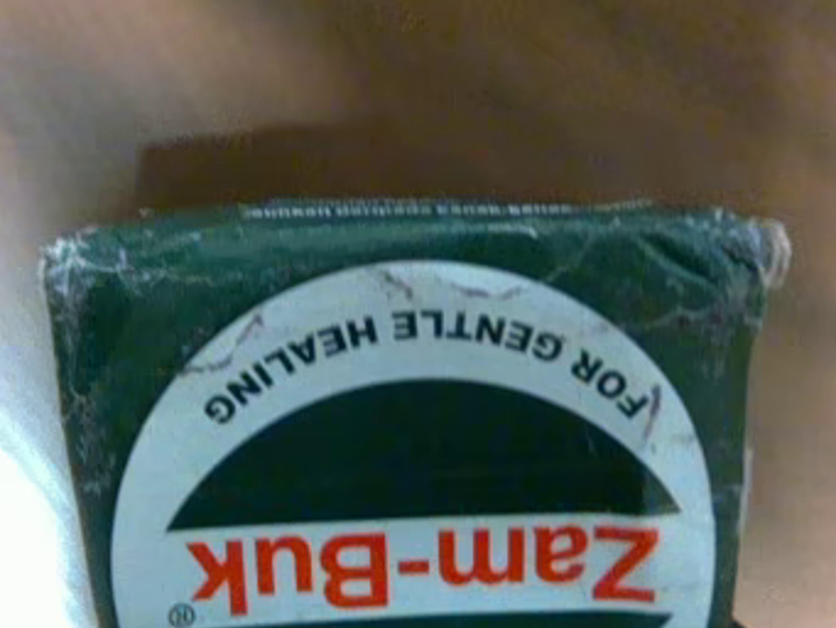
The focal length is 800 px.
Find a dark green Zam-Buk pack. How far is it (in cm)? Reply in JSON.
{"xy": [405, 393], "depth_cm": 6.8}
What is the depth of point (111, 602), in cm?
7.0
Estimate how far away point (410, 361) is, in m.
0.067
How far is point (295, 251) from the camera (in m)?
0.066
